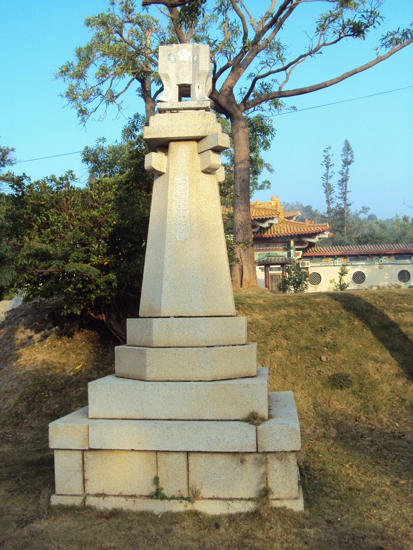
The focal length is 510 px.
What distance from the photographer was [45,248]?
7516 millimetres

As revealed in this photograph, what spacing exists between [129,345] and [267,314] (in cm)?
624

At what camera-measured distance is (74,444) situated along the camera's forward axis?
13.6 feet

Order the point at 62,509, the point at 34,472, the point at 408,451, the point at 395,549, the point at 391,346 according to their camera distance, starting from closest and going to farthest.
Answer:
the point at 395,549 < the point at 62,509 < the point at 34,472 < the point at 408,451 < the point at 391,346

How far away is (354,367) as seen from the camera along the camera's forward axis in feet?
28.7

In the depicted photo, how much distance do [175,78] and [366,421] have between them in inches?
218

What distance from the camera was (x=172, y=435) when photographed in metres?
3.97

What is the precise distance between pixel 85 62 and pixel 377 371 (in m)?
12.6

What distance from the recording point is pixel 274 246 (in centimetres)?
2697

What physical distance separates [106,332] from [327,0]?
11.1 m

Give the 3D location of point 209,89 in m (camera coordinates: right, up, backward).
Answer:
(0.03, 1.81, -4.93)

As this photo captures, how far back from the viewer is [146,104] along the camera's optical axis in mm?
16141

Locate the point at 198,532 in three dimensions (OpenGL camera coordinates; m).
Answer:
(-0.06, -1.87, -3.68)

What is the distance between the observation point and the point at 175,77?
16.0 ft

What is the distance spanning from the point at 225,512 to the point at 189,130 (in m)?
3.29

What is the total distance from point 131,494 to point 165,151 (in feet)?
10.1

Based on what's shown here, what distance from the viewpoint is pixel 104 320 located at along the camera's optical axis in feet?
30.8

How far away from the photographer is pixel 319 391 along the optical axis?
8.30m

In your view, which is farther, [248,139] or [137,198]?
[248,139]

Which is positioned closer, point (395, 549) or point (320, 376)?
point (395, 549)

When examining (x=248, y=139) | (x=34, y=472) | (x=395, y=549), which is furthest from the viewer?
(x=248, y=139)

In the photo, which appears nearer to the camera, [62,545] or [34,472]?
[62,545]

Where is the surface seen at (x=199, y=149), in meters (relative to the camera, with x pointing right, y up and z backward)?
(-0.06, 1.18, -4.77)
